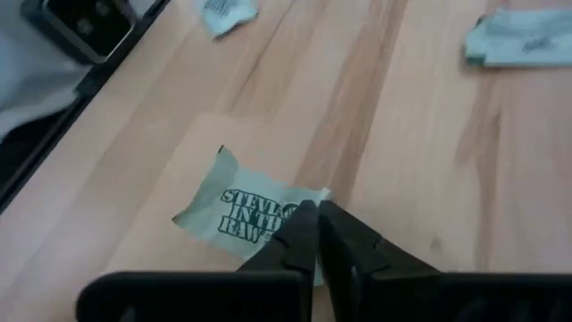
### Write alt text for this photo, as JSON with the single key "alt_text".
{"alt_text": "A black gripper above a striped wooden surface with pale green paper sachets on it."}

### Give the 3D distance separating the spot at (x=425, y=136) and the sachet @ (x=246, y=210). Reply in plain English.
Approximately 76 millimetres.

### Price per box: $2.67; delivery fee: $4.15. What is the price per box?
$2.67 per box

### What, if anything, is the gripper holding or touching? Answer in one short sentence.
It is touching the right end of a pale green sachet with dark printing.

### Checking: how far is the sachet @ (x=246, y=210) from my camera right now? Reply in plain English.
That's 116 millimetres.

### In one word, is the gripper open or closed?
Closed

